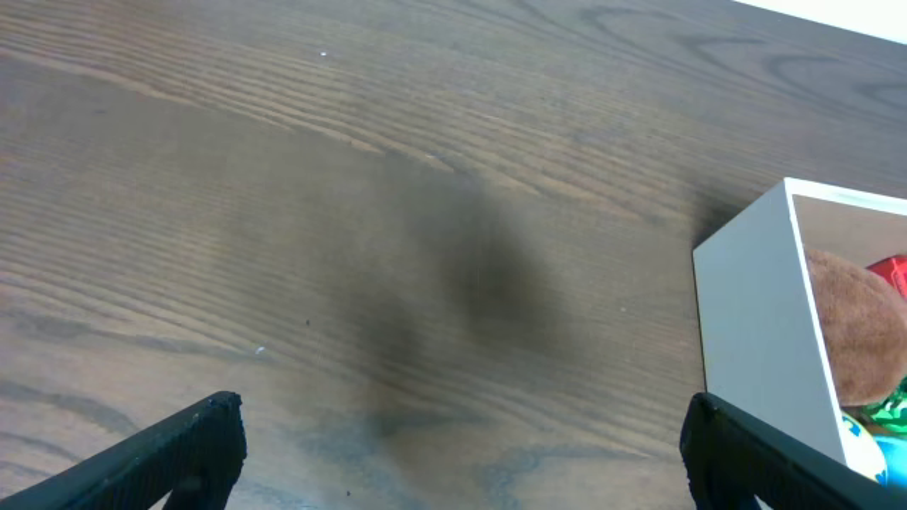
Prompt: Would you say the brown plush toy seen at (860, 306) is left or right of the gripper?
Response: right

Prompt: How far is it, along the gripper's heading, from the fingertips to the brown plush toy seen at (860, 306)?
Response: 16 cm

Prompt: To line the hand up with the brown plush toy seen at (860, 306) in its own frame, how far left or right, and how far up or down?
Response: right 24 cm, then down 7 cm

